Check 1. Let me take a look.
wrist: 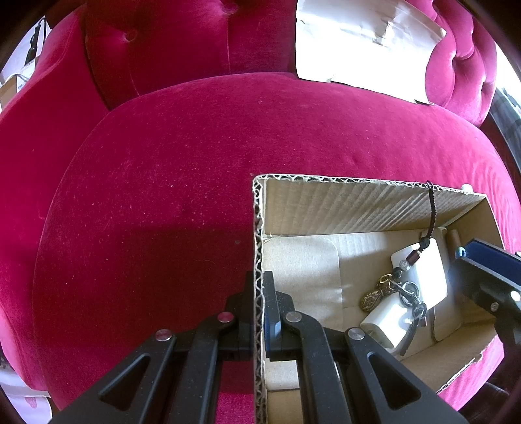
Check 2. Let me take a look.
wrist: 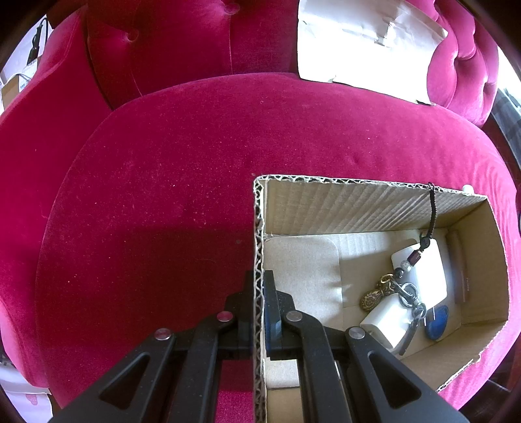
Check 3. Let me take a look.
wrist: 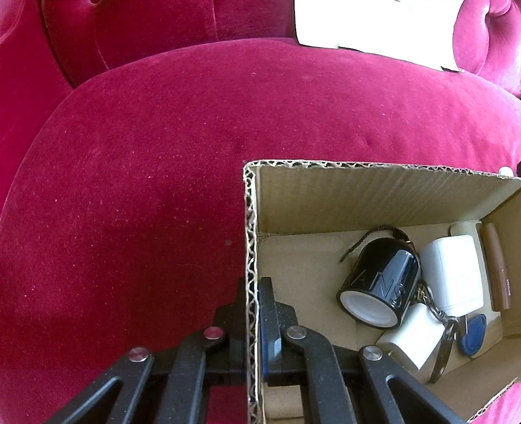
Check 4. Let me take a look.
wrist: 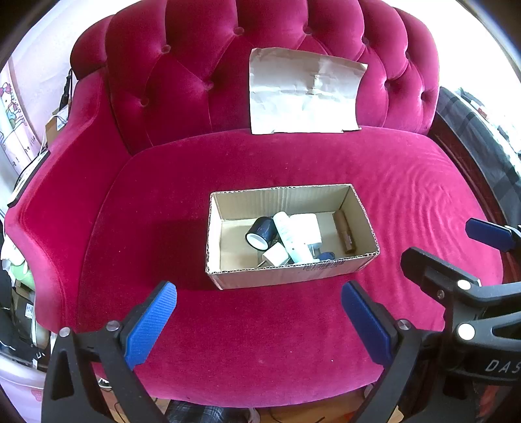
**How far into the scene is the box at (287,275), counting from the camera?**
23.8 cm.

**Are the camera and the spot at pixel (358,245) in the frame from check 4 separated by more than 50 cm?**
No.

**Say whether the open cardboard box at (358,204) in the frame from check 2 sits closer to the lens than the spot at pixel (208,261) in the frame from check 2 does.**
Yes.

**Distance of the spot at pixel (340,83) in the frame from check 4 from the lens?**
40.6 cm.

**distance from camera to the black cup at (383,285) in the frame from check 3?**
10.1 cm.

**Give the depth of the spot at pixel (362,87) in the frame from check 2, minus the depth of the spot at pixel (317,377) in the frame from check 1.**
19.6 cm.

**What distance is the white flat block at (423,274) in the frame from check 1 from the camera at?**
10.2 cm.

